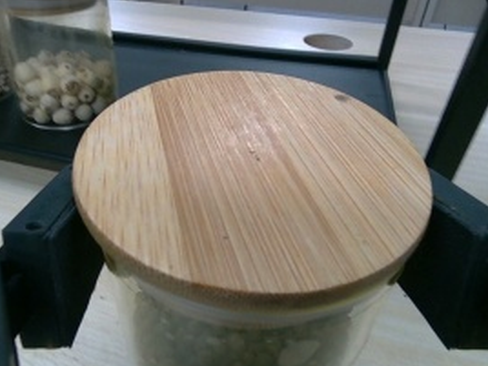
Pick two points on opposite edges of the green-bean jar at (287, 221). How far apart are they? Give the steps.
Actual size: about 5.7 cm
Edges: (84, 221), (427, 221)
Apparent size = 427 - 84 = 343 px
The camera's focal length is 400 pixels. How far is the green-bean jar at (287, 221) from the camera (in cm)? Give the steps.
Depth = focal length * actual size / apparent size = 400 * 5.7 / 343 = 6.6 cm
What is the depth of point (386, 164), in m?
0.08
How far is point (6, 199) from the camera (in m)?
0.23
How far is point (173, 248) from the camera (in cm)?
6.1
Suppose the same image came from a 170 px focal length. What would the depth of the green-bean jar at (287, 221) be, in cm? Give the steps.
Depth = focal length * actual size / apparent size = 170 * 5.7 / 343 = 2.8 cm
